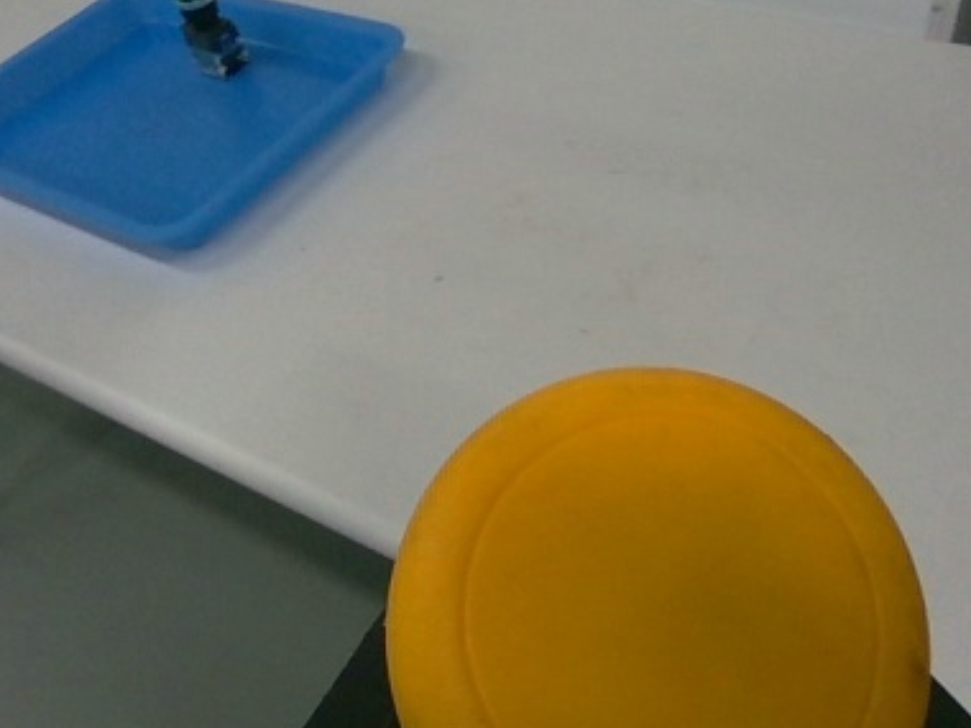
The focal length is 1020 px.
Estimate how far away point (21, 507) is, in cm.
151.1
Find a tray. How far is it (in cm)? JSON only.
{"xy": [49, 118], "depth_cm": 80.5}
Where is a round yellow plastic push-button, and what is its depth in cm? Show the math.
Pixel: (663, 662)
Edges: (389, 646), (926, 646)
Size in the image = 926 - 389 = 537 px
Physical size ≈ 3.9 cm
Depth = focal length × physical size / size in the image = 1020 × 3.9 / 537 = 7.4 cm
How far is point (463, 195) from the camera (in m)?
0.65
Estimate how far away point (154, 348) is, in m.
0.60
